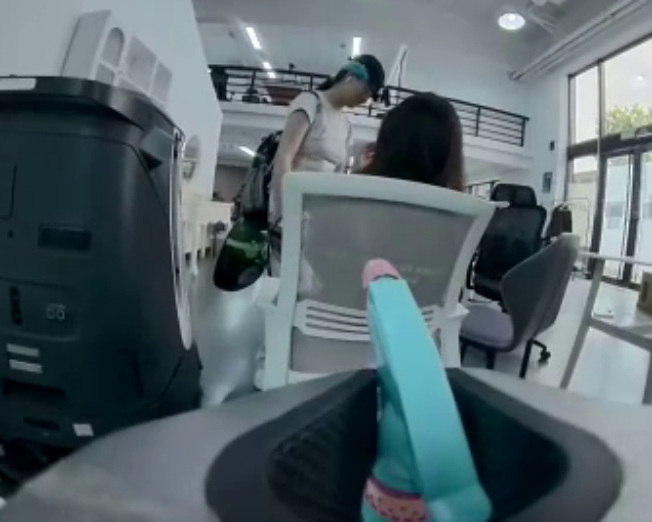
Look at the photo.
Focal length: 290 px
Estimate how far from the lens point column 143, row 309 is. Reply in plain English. The distance between the lens and point column 143, row 309 is 0.71 meters.
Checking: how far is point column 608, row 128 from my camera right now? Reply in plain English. Seen from the camera, point column 608, row 128 lies at a depth of 3.02 meters.
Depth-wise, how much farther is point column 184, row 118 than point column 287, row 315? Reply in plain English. In this image, point column 184, row 118 is behind point column 287, row 315 by roughly 2.19 meters.
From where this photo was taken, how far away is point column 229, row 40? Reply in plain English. In this image, the depth of point column 229, row 40 is roughly 4.99 meters.
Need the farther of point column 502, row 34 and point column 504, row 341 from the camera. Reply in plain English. Of point column 502, row 34 and point column 504, row 341, the more remote from the camera is point column 502, row 34.
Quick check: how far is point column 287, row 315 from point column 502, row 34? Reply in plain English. Measured point to point, point column 287, row 315 and point column 502, row 34 are 6.45 meters apart.
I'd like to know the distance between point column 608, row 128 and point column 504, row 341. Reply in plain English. As the crow flies, point column 608, row 128 to point column 504, row 341 is 5.05 meters.
